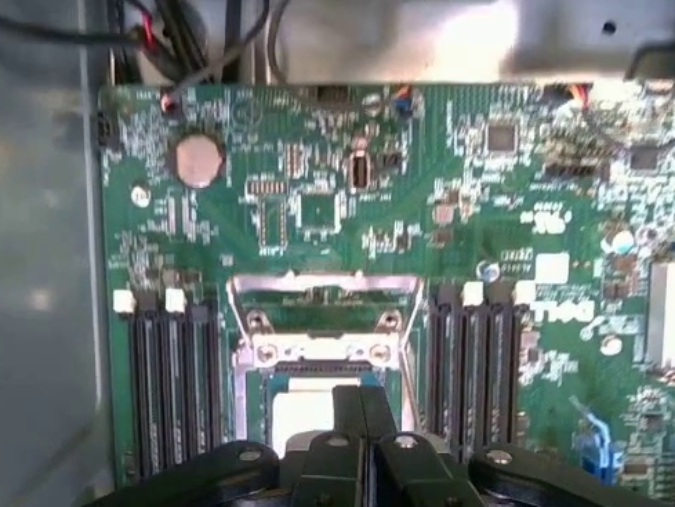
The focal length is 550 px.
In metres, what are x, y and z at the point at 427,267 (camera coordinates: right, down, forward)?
(0.037, 0.006, 0.225)

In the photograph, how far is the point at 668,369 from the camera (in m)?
0.233

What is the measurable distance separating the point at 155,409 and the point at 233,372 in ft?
0.122

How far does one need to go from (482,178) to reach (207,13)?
0.443 feet

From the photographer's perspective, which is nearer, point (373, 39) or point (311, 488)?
point (311, 488)

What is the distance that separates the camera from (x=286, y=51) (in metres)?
0.226

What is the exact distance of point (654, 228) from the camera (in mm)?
226

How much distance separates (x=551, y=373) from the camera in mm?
232

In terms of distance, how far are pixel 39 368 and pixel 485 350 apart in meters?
0.167

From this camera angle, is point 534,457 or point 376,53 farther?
point 376,53

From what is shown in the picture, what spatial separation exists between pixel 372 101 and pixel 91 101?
0.111 metres

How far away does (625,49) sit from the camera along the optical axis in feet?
0.756

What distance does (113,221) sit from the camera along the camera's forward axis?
0.219m

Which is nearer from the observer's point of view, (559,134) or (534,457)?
(534,457)

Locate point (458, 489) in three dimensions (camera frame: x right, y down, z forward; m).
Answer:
(0.020, 0.039, 0.089)

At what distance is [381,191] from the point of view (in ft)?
0.724

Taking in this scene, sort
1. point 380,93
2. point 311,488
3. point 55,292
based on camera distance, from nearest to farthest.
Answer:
point 311,488 → point 55,292 → point 380,93

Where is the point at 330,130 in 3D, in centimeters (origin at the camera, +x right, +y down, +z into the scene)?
(-0.3, -4.9, 21.7)

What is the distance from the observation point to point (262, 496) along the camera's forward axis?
97 millimetres

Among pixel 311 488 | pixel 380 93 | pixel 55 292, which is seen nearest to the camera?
pixel 311 488

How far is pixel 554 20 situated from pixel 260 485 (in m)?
0.217

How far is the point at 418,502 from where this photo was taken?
0.086 meters

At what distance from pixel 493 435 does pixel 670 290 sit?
0.091m
